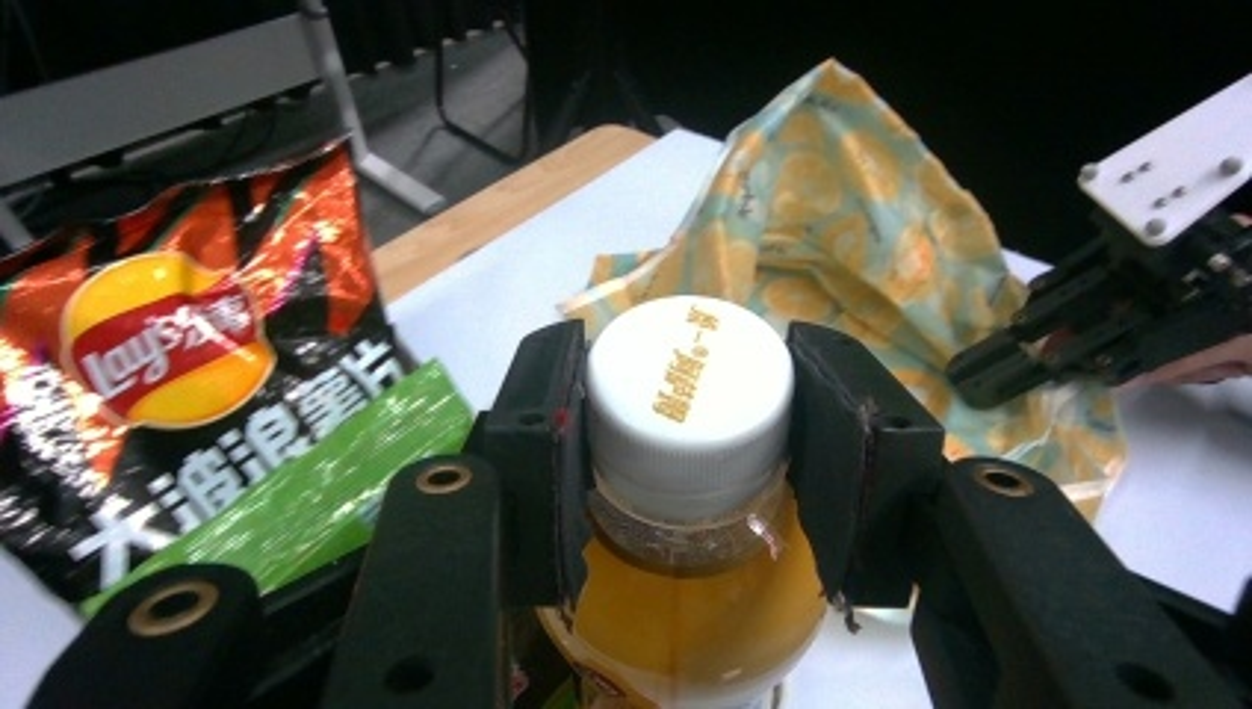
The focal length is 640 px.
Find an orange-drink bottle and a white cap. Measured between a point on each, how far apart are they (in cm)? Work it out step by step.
Orange-drink bottle: pixel (695, 592), depth ≈ 10.0 cm
White cap: pixel (686, 391), depth ≈ 9.2 cm
Gap in the image plane ≈ 3.2 cm
Depth gap = 10.0 - 9.2 = 0.8 cm
Distance = √(gap in the image plane² + depth gap²) = √(3.2² + 0.8²) = 3.3 cm
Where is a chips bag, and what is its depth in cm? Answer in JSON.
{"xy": [193, 385], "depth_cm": 19.7}
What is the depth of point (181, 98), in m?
1.449
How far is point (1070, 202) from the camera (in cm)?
109.9
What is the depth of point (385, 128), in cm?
193.1
